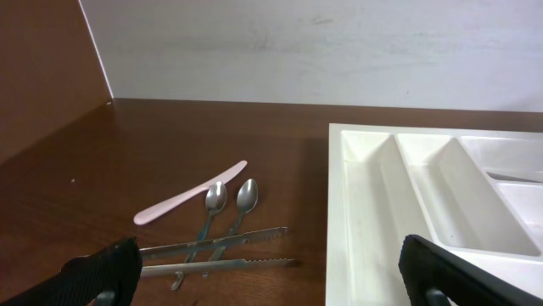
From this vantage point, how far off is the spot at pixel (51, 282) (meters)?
about 0.063 meters
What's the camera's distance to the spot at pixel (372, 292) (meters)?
about 0.258 meters
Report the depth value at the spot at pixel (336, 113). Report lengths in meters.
about 0.567 meters
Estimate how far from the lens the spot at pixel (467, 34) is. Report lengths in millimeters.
about 489 millimeters
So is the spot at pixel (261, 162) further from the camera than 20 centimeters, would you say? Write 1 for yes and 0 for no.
1
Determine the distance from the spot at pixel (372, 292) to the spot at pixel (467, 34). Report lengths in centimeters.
about 48.8 centimeters
